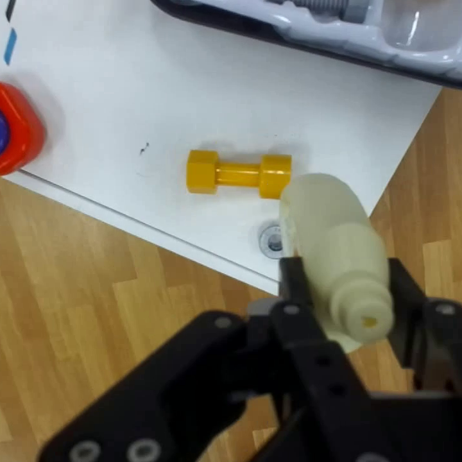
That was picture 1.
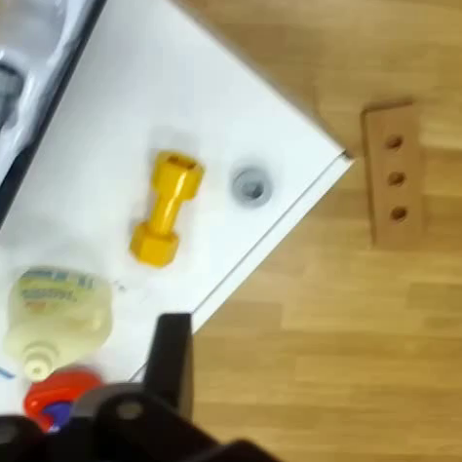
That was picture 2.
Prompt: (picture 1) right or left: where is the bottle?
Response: right

